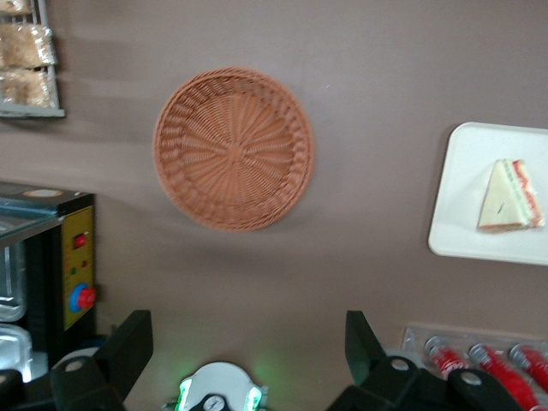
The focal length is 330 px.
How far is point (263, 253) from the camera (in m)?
0.703
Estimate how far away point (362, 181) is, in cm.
66.1
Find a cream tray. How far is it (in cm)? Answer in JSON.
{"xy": [467, 223], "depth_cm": 67.1}
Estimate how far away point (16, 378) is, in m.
0.105
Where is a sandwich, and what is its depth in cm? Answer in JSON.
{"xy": [509, 197], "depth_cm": 59.5}
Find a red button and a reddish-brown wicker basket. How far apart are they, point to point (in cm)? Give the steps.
Red button: at (80, 241), depth ≈ 64.2 cm
Reddish-brown wicker basket: at (233, 159), depth ≈ 64.8 cm
Difference across the image ≈ 33.8 cm
Depth difference = 64.8 - 64.2 = 0.6 cm
Straight-line distance = √(difference across the image² + depth difference²) = √(33.8² + 0.6²) = 33.8 cm
